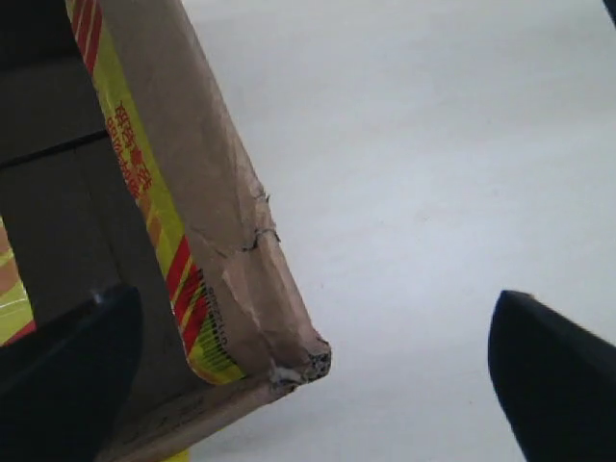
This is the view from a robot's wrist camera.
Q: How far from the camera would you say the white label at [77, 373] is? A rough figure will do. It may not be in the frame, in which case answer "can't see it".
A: can't see it
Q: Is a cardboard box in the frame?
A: Yes
